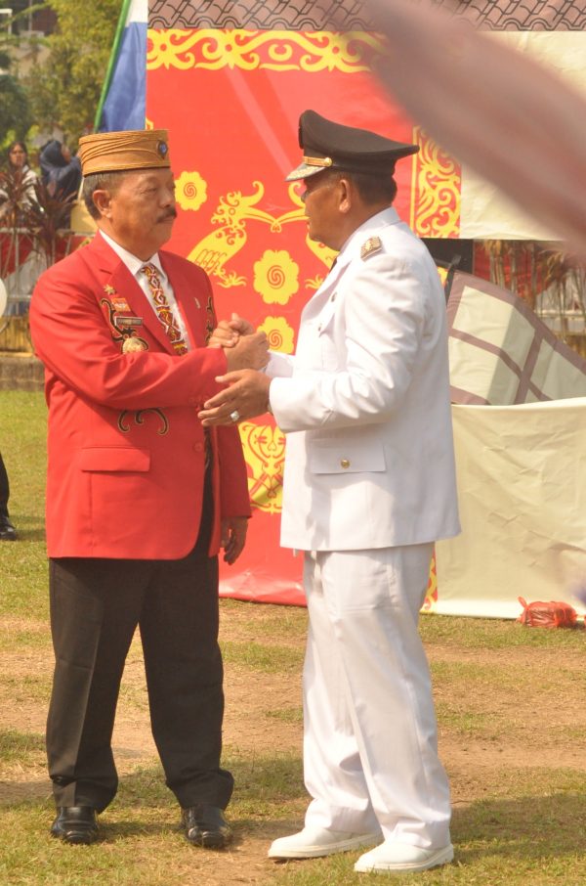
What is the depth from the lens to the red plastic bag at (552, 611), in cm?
1180.5
